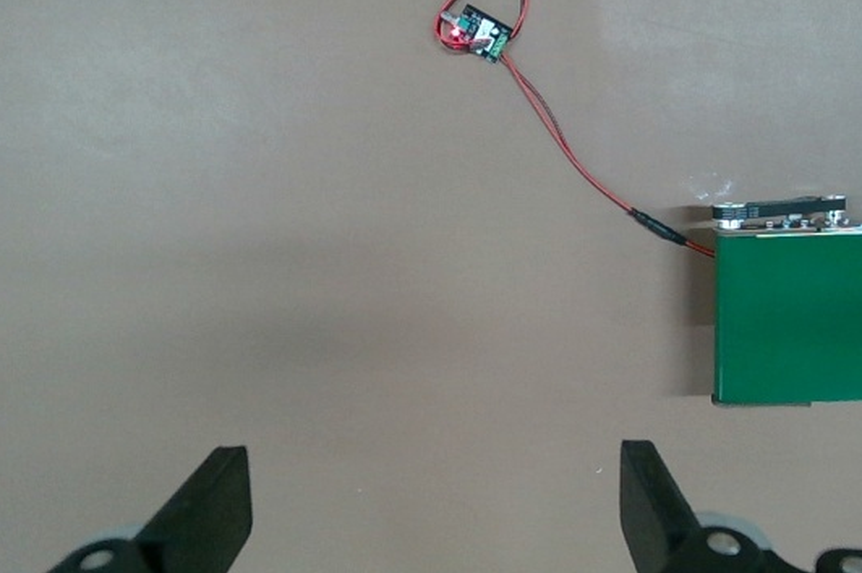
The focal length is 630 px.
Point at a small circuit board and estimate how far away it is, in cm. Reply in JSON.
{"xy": [482, 31], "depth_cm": 57.0}
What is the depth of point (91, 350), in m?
0.65
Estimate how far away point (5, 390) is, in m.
0.66
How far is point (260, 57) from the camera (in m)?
0.59
